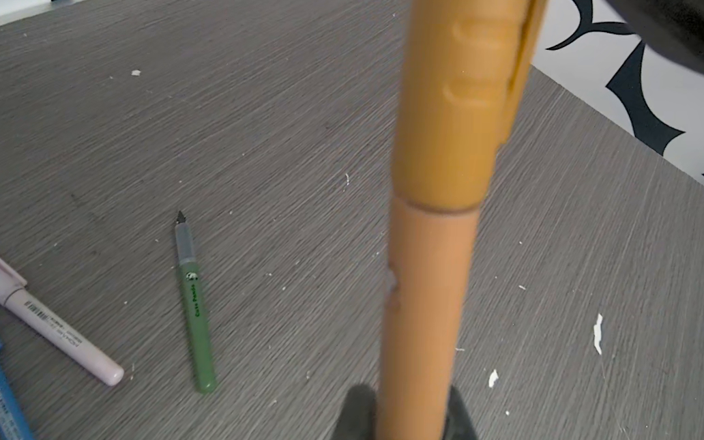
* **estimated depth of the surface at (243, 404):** 309mm.
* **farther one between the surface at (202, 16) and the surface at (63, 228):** The surface at (202, 16).
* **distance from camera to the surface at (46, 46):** 426mm.
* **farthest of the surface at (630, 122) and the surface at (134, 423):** The surface at (630, 122).
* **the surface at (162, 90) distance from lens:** 428mm.
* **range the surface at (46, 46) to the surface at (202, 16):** 146mm.
